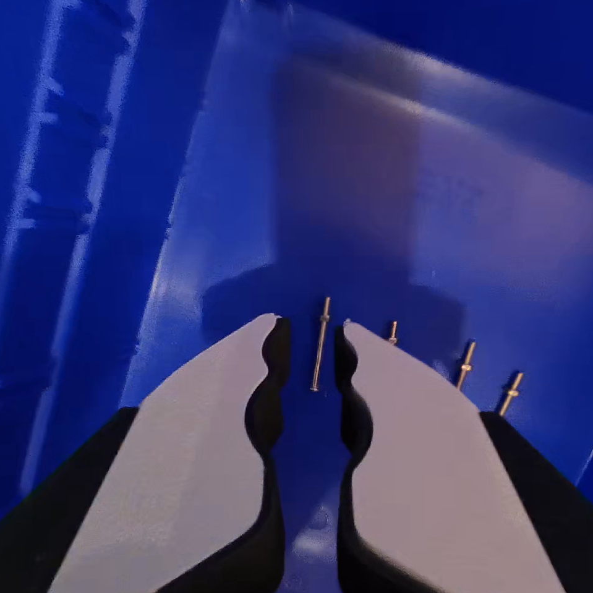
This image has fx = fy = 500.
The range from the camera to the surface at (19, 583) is 6.0 cm.
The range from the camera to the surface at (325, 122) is 18.3 cm.
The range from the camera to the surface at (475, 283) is 18.3 cm.
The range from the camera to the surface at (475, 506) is 7.0 cm.
